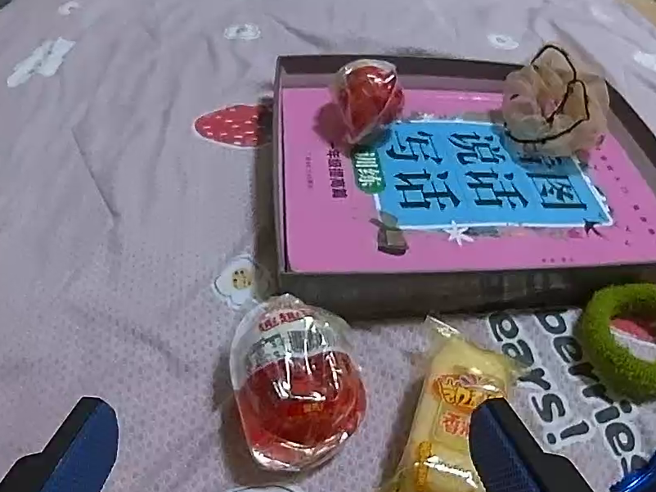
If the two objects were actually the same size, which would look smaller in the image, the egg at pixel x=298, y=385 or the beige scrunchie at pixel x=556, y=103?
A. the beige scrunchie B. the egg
A
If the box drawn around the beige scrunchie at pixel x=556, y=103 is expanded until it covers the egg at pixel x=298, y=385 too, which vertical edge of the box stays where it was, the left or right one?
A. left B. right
B
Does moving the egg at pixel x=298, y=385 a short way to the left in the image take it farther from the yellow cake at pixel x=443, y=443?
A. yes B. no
A
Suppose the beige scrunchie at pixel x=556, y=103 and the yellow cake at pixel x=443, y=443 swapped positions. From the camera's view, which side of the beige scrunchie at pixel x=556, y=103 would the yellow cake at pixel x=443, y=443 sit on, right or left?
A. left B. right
B
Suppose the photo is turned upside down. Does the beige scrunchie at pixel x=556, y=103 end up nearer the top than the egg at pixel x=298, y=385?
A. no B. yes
A
